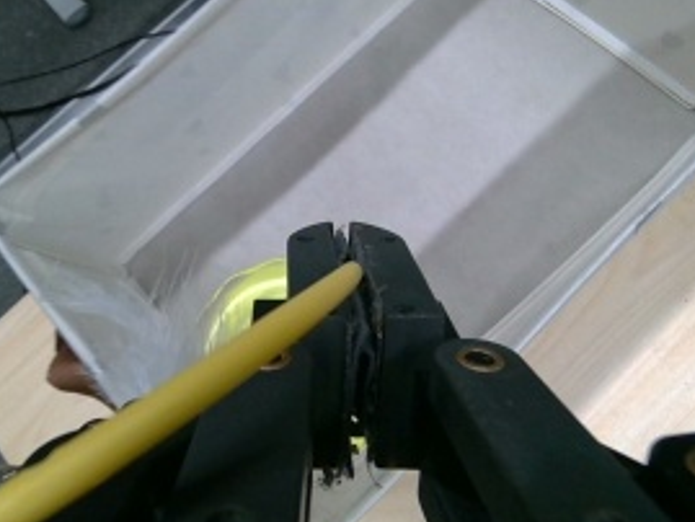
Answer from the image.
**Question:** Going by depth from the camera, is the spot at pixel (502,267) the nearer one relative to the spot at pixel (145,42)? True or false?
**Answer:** True.

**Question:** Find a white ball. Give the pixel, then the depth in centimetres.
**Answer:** I can't see the white ball here.

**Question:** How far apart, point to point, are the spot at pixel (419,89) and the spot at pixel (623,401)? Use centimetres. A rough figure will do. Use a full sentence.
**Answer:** The straight-line distance between the spot at pixel (419,89) and the spot at pixel (623,401) is 31 cm.

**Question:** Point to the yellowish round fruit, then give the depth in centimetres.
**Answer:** I can't answer that: there isn't a yellowish round fruit in the photo.

